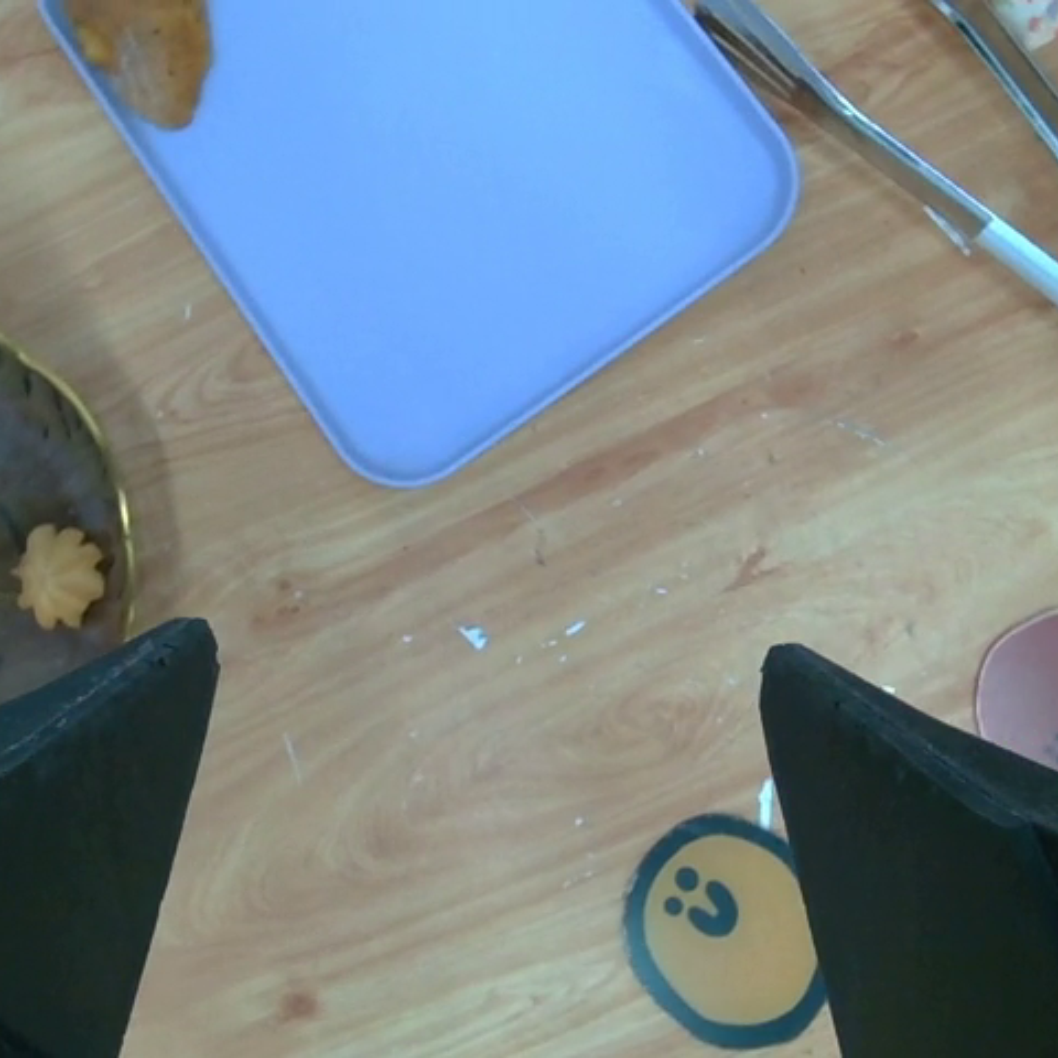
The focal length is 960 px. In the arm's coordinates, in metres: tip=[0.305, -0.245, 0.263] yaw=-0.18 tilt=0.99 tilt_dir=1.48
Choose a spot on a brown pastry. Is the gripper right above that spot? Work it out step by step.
Brown pastry: at (159, 87)
Where the gripper would land: (570, 649)
Offset right in the picture ≈ -0.179 m
Offset up in the picture ≈ 0.240 m
Picture right, in the arm's axes = (cos(yaw), sin(yaw)) = (cos(-0.18), sin(-0.18)) = (0.984, -0.179)
Picture up, in the arm's axes = (-sin(yaw), cos(yaw)) = (0.179, 0.984)
Move = offset right × picture right + offset up × picture up = -0.179 × (0.984, -0.179) + 0.240 × (0.179, 0.984) = (-0.133, 0.268) m
Target = tip + move = (0.305, -0.245) + (-0.133, 0.268) = (0.172, 0.023) m
Length of the move = √((-0.133)² + 0.268²) = 0.299 m
Lined up (within 0.02 m)? 0.299 ≥ 0.02, so no
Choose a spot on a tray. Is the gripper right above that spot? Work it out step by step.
Tray: at (470, 181)
Where the gripper would land: (570, 649)
Offset right in the picture ≈ -0.043 m
Offset up in the picture ≈ 0.196 m
Picture right, in the arm's axes = (cos(yaw), sin(yaw)) = (cos(-0.18), sin(-0.18)) = (0.984, -0.179)
Picture up, in the arm's axes = (-sin(yaw), cos(yaw)) = (0.179, 0.984)
Move = offset right × picture right + offset up × picture up = -0.043 × (0.984, -0.179) + 0.196 × (0.179, 0.984) = (-0.007, 0.201) m
Target = tip + move = (0.305, -0.245) + (-0.007, 0.201) = (0.298, -0.044) m
Length of the move = √((-0.007)² + 0.201²) = 0.201 m
Lined up (within 0.02 m)? 0.201 ≥ 0.02, so no
